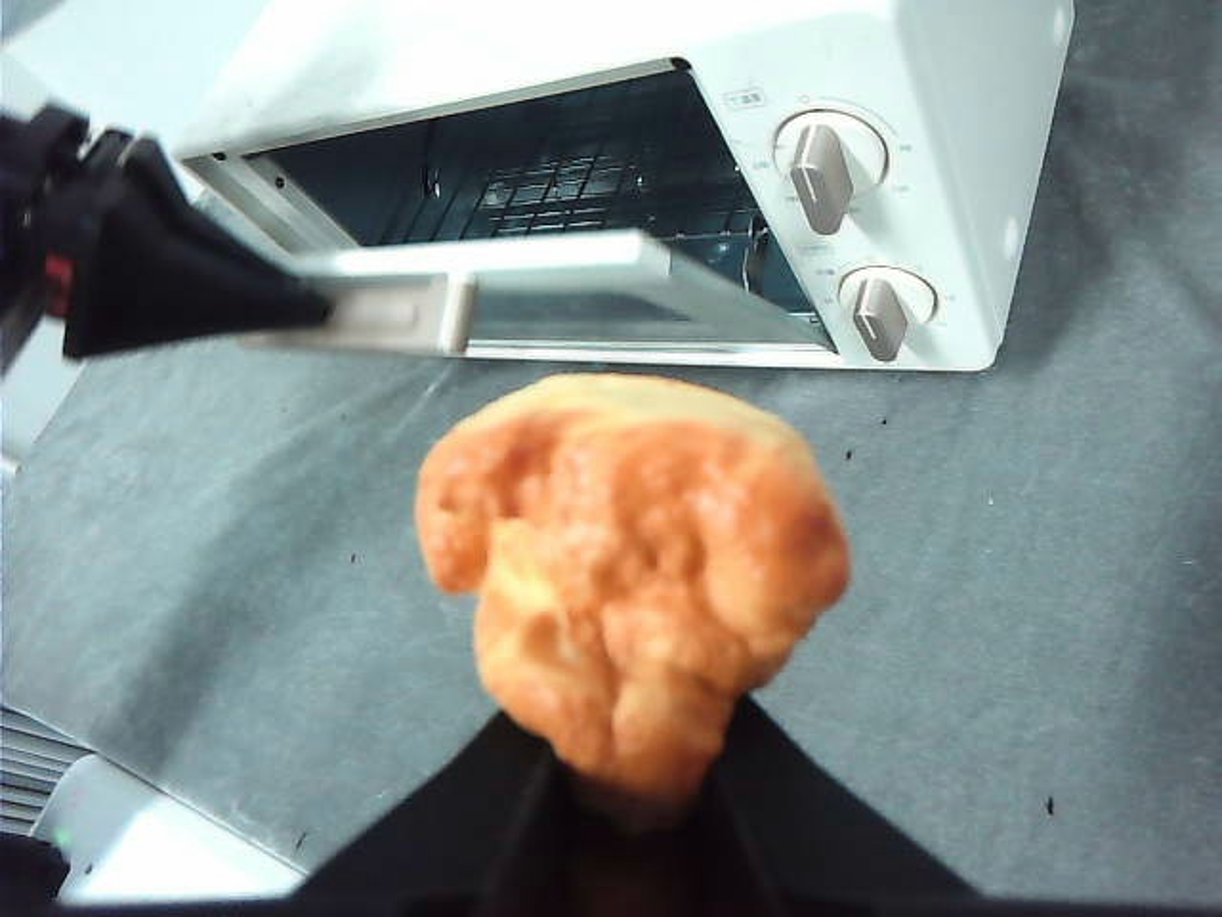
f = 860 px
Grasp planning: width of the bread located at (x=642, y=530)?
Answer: approx. 0.042 m
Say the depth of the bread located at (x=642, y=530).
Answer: approx. 0.084 m
